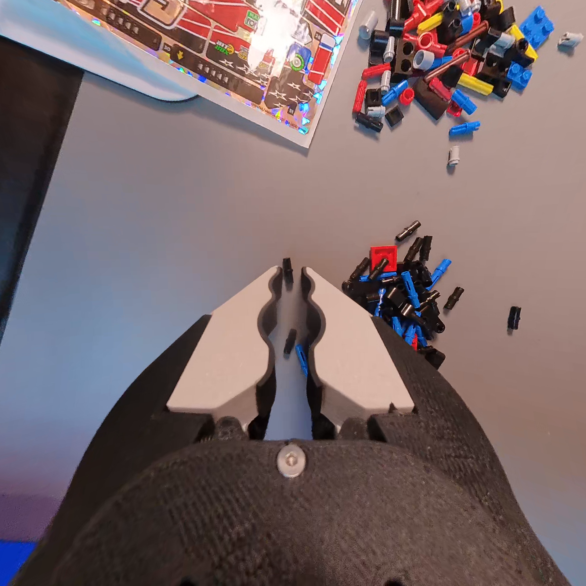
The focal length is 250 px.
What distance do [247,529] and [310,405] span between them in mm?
135

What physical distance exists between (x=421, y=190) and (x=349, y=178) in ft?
0.156

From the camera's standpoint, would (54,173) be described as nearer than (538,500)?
Yes

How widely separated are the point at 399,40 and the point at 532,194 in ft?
0.415

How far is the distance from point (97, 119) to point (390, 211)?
17.4 centimetres

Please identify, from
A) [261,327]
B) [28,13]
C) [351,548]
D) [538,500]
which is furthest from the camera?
[538,500]

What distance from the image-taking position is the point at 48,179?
0.136m

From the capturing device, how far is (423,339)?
167 millimetres

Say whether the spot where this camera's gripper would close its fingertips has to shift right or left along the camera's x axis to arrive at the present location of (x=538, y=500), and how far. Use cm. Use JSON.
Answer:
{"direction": "right", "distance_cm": 20.9}

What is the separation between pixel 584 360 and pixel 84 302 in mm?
354

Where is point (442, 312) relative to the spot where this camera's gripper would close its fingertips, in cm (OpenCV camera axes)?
(10.4, 2.8, 1.9)

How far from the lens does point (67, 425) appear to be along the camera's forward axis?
0.530 ft

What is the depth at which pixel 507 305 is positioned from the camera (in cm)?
17.4

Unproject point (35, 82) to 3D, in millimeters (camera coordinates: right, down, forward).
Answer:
(-133, -109, 127)

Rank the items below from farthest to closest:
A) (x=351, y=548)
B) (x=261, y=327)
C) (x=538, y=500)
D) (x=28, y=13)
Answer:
(x=538, y=500), (x=28, y=13), (x=261, y=327), (x=351, y=548)

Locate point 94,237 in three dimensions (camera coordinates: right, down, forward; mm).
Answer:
(-116, -32, 143)

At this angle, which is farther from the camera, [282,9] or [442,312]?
[442,312]

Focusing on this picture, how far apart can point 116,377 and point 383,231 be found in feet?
0.643

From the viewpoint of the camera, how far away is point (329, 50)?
0.446 feet

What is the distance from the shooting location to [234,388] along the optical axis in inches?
2.71

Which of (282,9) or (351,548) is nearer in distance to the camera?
(351,548)

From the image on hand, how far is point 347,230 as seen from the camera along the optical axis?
0.511 feet

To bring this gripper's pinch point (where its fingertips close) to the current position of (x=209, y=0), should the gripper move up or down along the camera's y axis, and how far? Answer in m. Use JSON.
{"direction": "up", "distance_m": 0.132}

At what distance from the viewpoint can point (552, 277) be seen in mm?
173

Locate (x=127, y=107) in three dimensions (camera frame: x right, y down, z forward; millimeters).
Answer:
(-90, -100, 133)

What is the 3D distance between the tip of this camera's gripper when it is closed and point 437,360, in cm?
11.9

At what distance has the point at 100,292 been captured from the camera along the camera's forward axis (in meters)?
0.149
